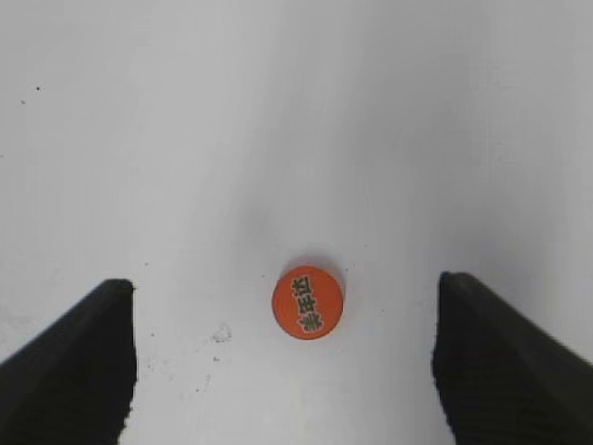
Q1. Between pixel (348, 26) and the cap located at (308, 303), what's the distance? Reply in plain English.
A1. Measured in 3D, the distance from pixel (348, 26) to the cap located at (308, 303) is 12 centimeters.

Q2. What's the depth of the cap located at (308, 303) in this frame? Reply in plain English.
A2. The estimated depth of the cap located at (308, 303) from the camera is 23 centimeters.

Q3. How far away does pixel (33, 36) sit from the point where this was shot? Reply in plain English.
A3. The z-distance from the camera to pixel (33, 36) is 25 centimeters.

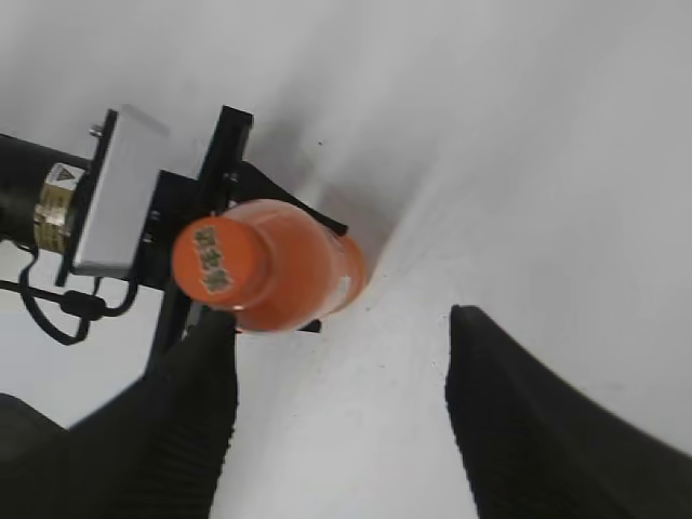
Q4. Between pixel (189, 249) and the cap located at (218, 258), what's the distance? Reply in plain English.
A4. Measured in 3D, the distance from pixel (189, 249) to the cap located at (218, 258) is 1 centimeter.

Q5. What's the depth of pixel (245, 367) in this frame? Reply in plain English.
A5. The estimated depth of pixel (245, 367) from the camera is 42 centimeters.

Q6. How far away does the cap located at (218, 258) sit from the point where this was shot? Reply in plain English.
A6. The z-distance from the camera to the cap located at (218, 258) is 18 centimeters.

